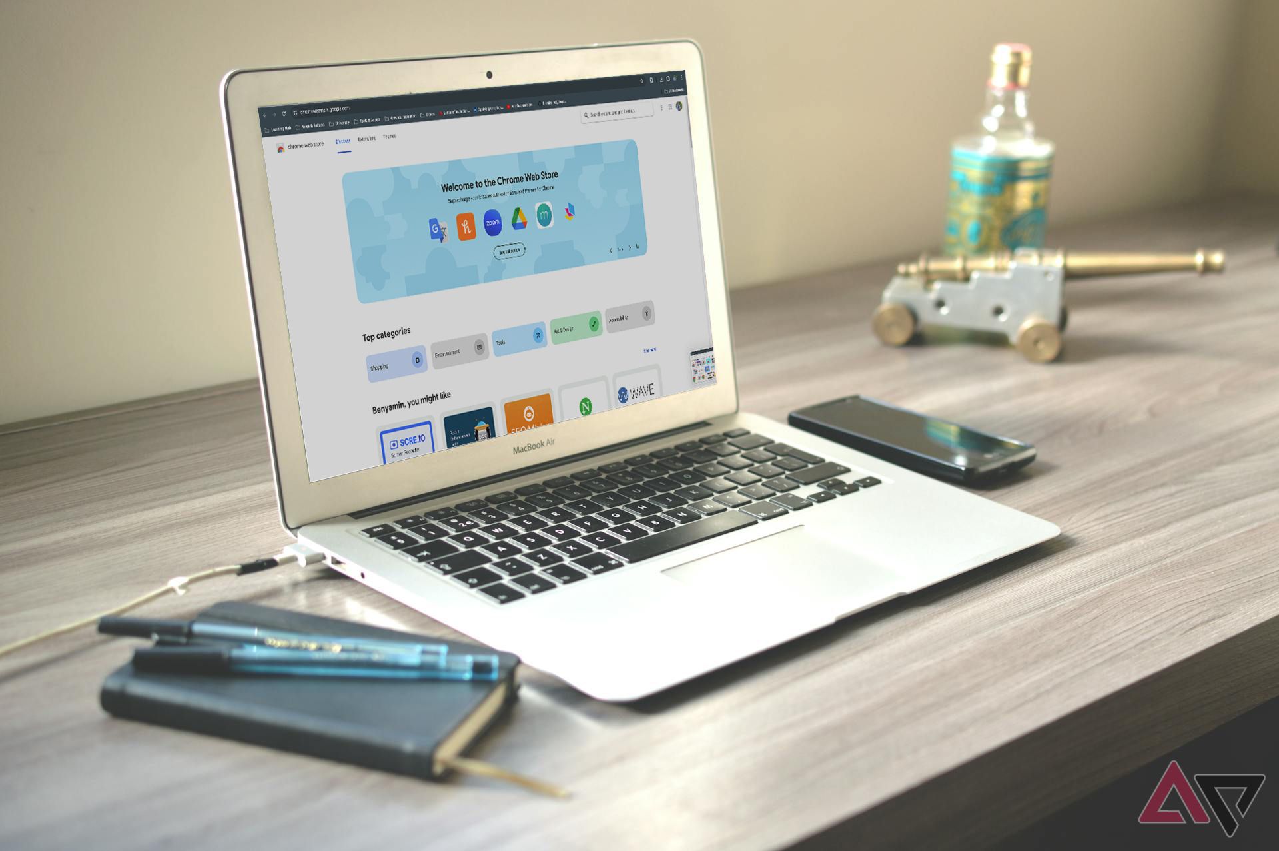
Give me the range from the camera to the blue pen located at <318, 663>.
about 26.7 inches

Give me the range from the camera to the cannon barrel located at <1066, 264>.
about 43.7 inches

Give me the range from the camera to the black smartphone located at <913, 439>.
about 36.3 inches

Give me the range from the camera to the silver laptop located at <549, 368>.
about 34.3 inches

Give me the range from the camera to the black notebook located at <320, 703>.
about 26.2 inches

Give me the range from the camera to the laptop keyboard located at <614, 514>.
about 32.0 inches

